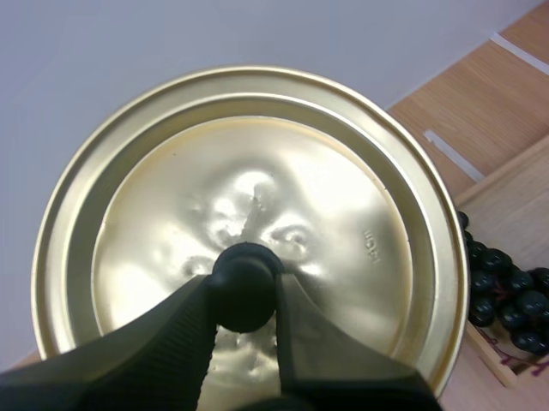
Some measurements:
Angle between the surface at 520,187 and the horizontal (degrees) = 0
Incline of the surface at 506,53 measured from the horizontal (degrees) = 0
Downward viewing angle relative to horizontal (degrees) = 63
